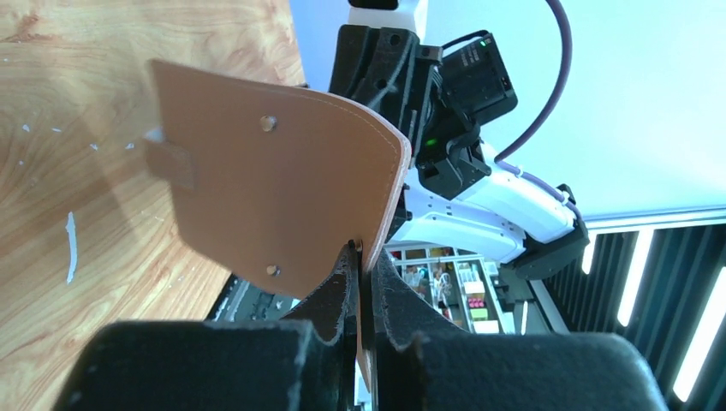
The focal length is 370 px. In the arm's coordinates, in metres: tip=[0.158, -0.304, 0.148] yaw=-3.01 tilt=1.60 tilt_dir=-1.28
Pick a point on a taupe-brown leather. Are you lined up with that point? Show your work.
Taupe-brown leather: pixel (286, 192)
Spot straight below the gripper: (57, 289)
Error right in the image ≈ -0.015 m, ignoring height (the point only appears right of the landing spot because of the viewpoint)
Error up in the image ≈ 0.027 m
Image right, in the arm's axes = (cos(yaw), sin(yaw)) = (cos(-3.01), sin(-3.01)) = (-0.991, -0.131)
Image up, in the arm's axes = (-sin(yaw), cos(yaw)) = (0.131, -0.991)
Move = error right * image right + error up * image up = -0.015 * (-0.991, -0.131) + 0.027 * (0.131, -0.991) = (0.018, -0.025) m
Target = tip + move = (0.158, -0.304) + (0.018, -0.025) = (0.176, -0.329) m
Length of the move = sqrt(0.018^2 + (-0.025)^2) = 0.031 m
Lined up (within 0.02 m)? 0.031 >= 0.02, so no
